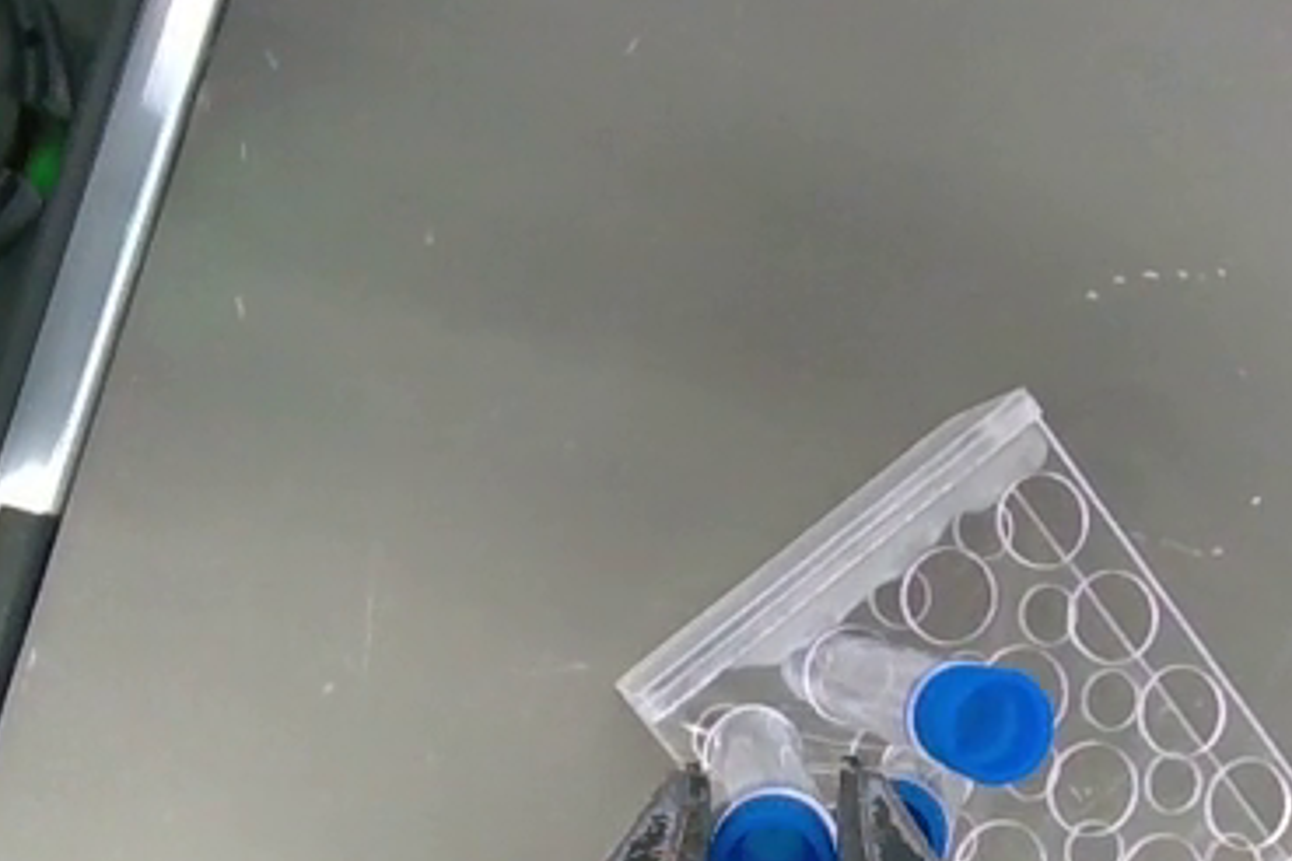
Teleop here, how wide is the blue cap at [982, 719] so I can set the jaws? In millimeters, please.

16

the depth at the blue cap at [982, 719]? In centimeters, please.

15.1

